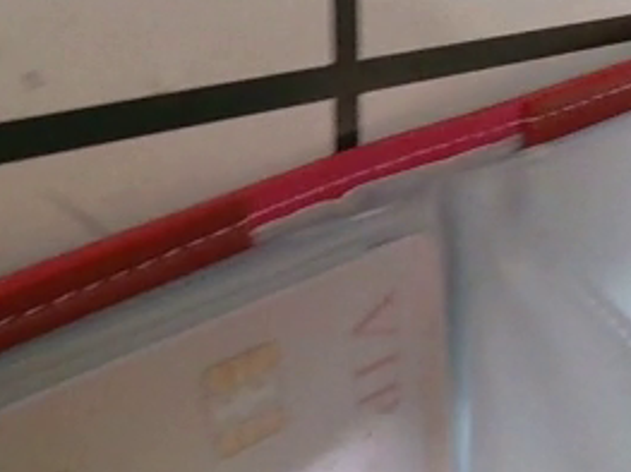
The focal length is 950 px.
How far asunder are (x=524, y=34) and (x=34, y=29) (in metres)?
0.066

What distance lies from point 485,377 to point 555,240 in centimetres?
2.2

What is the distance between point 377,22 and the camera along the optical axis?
0.109m

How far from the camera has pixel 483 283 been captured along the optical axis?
124 millimetres

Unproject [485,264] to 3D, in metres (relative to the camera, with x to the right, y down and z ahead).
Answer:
(0.022, 0.004, 0.123)

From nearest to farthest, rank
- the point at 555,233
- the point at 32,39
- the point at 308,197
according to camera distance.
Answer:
the point at 32,39 → the point at 308,197 → the point at 555,233

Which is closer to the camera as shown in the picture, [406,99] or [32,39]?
[32,39]

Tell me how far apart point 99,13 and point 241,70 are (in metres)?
0.017

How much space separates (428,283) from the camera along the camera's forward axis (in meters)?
0.117

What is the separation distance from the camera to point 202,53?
0.318 feet

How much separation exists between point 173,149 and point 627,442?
0.065 metres

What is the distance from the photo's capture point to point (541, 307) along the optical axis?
0.121 m

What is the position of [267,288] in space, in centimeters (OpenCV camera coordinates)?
(-0.5, 0.6, 10.2)

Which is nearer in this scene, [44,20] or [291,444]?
[44,20]

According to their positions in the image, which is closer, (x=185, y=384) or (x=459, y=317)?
(x=185, y=384)

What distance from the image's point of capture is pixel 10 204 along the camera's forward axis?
8.9cm

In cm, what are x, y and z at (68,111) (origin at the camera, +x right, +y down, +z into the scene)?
(-2.3, -1.2, 9.0)

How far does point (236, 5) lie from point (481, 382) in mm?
61

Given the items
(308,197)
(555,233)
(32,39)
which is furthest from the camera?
(555,233)

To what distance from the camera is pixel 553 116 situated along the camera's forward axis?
12.9 centimetres

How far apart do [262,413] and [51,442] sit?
25mm

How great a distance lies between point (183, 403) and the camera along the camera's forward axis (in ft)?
0.322

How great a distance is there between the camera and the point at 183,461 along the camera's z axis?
0.100 meters
